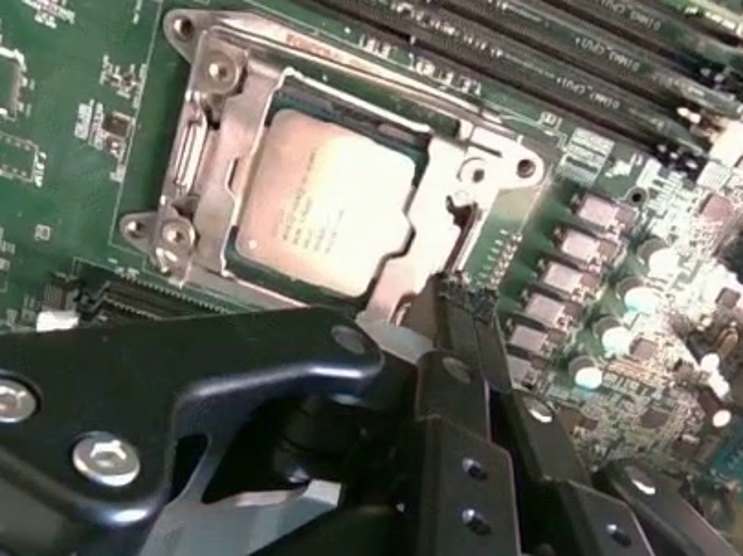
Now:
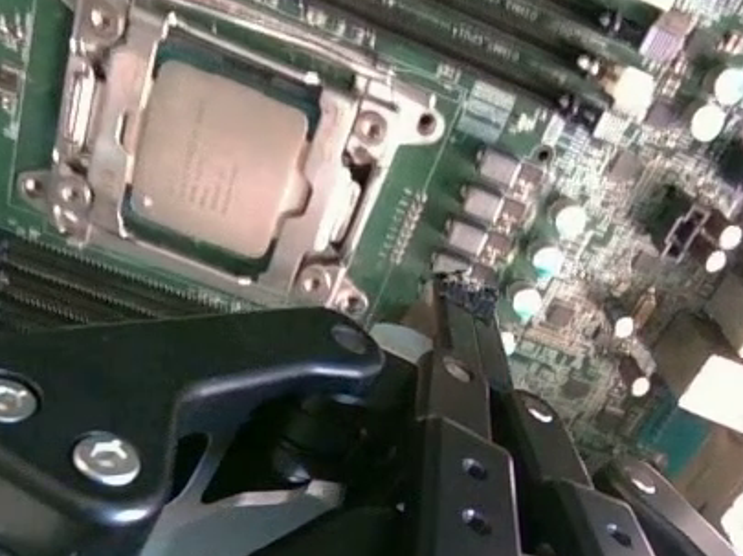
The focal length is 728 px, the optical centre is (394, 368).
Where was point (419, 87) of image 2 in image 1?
[521, 133]
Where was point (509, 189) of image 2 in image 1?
[604, 231]
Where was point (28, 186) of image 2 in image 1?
[130, 227]
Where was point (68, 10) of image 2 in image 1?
[184, 60]
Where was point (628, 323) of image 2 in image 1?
[713, 358]
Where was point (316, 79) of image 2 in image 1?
[424, 127]
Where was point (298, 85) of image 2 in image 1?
[406, 132]
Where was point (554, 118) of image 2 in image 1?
[650, 162]
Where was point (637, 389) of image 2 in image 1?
[718, 420]
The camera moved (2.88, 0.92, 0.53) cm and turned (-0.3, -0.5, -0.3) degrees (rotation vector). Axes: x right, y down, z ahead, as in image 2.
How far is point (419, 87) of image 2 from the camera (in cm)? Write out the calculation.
Same point in image 1: (521, 133)
Lens distortion: small
Corrected for the turn = (521, 133) rotated by (0.3, 0.5, 0.3) degrees = (529, 129)
Disparity in x = 529 - 419 = 110 px
Pixels from centre = 529 - 394 = 135 px
Depth = (focal length × move right - pixels from centre × move ahead) / disparity = (728 × 2.88 - 135 × 0.53) / 110 = (2096.64 - 71.55) / 110 = 2025.09 / 110 = 18.4 cm
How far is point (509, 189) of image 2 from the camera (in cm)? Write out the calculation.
Same point in image 1: (604, 231)
Lens distortion: small
Corrected for the turn = (604, 231) rotated by (0.3, 0.5, 0.3) degrees = (612, 228)
Disparity in x = 612 - 509 = 103 px
Pixels from centre = 612 - 394 = 218 px
Depth = (focal length × move right - pixels from centre × move ahead) / disparity = (728 × 2.88 - 218 × 0.53) / 103 = (2096.64 - 115.54) / 103 = 1981.1 / 103 = 19.2 cm
